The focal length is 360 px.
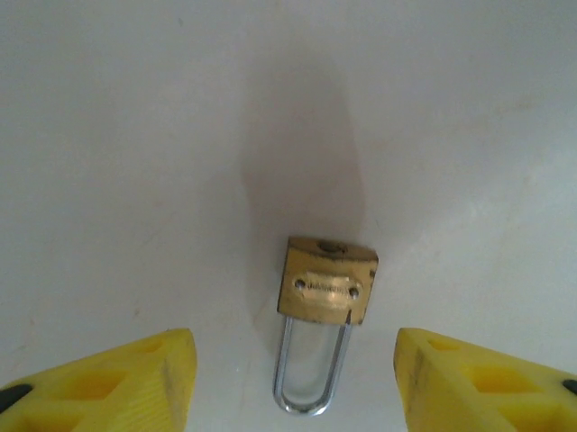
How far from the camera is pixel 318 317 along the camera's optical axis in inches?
4.65

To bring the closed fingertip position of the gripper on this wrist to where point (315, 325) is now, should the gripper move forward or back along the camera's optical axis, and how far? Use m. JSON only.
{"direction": "forward", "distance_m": 0.040}

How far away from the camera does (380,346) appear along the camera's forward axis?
136mm

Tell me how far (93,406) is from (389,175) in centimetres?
9.6

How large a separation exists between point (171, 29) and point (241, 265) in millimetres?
78

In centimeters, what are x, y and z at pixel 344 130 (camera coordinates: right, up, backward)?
(1.7, 2.6, -11.0)

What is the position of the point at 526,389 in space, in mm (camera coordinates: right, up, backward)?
(44, -32, -64)

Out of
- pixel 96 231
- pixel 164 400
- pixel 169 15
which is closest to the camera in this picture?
pixel 164 400

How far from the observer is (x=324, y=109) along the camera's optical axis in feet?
0.354

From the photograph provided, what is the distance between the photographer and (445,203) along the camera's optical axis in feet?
0.382

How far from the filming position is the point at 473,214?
0.385 feet

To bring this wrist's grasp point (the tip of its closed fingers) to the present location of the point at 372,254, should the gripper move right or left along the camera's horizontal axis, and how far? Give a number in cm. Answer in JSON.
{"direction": "right", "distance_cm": 2.6}

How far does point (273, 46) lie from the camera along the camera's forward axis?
0.103 metres

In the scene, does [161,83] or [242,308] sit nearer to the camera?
[161,83]

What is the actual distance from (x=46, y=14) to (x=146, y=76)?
32 mm

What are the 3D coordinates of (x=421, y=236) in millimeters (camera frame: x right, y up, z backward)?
(45, -7, -121)

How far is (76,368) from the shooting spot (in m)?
0.071

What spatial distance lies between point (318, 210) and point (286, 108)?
3.4 centimetres

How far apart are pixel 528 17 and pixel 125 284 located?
154 millimetres

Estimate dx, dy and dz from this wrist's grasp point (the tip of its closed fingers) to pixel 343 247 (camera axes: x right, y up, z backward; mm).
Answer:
(16, 24, -25)

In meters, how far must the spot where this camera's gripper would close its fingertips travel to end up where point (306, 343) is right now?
0.045

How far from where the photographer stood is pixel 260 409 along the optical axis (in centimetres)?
14.8

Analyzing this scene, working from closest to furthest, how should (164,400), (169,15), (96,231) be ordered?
(164,400) < (169,15) < (96,231)

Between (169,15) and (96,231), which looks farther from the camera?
(96,231)

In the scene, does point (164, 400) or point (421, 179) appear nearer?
point (164, 400)

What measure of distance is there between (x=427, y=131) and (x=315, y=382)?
104 mm

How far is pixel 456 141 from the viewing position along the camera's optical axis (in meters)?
0.110
